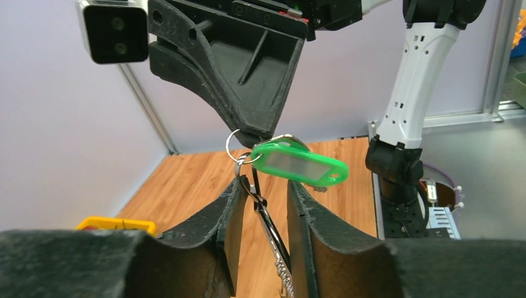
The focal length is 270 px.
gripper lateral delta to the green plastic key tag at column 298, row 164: Right by 15 mm
